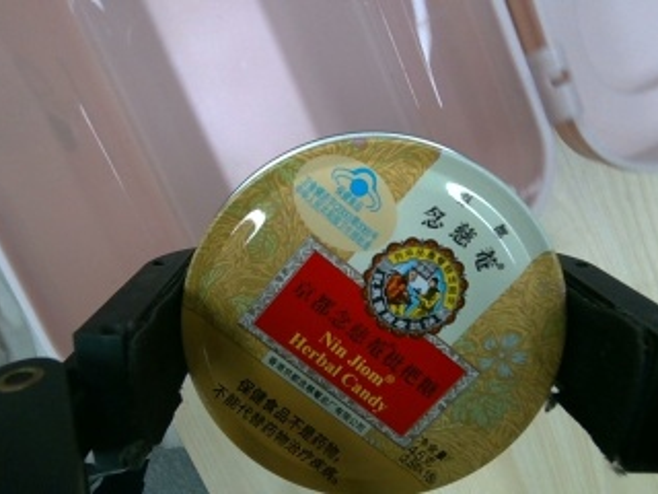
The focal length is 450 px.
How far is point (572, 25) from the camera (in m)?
0.14
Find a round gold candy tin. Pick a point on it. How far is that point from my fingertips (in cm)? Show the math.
Where the fingertips would meet: at (357, 272), depth ≈ 11.2 cm
Round gold candy tin: at (371, 299), depth ≈ 6.8 cm
Ahead = object depth - fingertip depth = 6.8 - 11.2 = -4.4 cm
Right of the fingertips ≈ -0.1 cm
Down from the fingertips ≈ 0.2 cm
Distance = √(ahead² + right² + down²) = √((-4.4)² + (-0.1)² + 0.2²) = 4.4 cm
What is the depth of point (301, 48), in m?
0.23
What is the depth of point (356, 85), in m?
0.24
